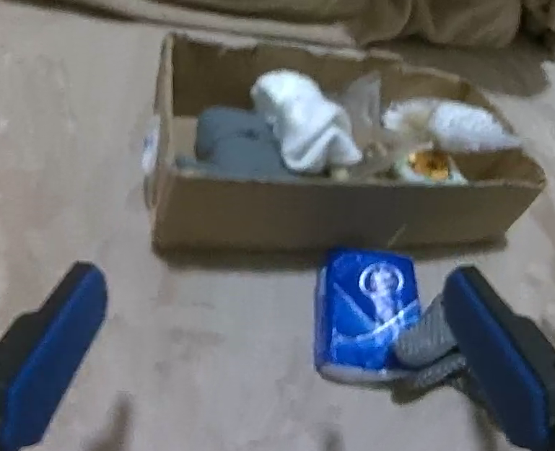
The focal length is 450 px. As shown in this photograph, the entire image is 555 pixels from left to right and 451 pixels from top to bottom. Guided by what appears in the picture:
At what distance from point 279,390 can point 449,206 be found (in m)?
0.14

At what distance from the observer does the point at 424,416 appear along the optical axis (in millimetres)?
223

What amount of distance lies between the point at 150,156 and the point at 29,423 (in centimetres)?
18.7

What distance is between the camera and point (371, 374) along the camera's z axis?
0.22 m

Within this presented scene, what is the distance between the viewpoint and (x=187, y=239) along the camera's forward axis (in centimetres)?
23.1

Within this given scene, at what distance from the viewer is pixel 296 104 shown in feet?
0.80

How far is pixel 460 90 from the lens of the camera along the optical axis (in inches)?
13.30

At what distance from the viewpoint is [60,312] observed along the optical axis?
0.09 metres

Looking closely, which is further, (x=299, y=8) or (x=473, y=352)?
(x=299, y=8)

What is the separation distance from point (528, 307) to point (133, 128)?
1.015 feet

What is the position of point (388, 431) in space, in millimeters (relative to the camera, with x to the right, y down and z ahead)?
(58, 112, 214)

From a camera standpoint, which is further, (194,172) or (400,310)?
(400,310)

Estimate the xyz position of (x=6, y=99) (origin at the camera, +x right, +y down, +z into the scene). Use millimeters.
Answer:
(-202, -86, 275)

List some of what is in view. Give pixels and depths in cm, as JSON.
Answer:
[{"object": "blue packet", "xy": [366, 316], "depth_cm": 23.4}, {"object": "open cardboard box", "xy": [333, 213], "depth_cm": 23.1}]

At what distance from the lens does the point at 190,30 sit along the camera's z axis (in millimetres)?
396

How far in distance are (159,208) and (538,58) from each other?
0.72 metres

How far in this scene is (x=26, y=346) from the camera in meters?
0.08

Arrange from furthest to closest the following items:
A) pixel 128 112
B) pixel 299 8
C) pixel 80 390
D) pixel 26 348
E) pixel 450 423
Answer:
1. pixel 299 8
2. pixel 128 112
3. pixel 450 423
4. pixel 80 390
5. pixel 26 348
